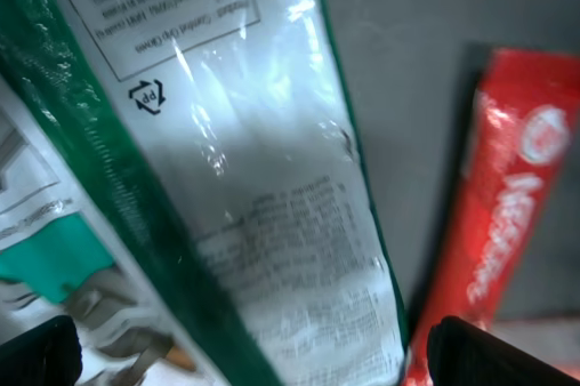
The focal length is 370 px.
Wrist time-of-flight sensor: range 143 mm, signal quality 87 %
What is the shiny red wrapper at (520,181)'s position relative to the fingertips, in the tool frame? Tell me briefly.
I'd say 8.3 cm to the right, 2.8 cm up and 3.6 cm forward.
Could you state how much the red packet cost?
The price of the red packet cannot be determined from the photo.
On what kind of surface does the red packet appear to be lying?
A plain grey surface
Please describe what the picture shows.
The picture shows a close view of a shiny white and green plastic package with printed text, a blurry red packet to its right on a grey surface, other blurred items at the lower left, and dark gripper tips at the bottom edge.
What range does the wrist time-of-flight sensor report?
143 mm
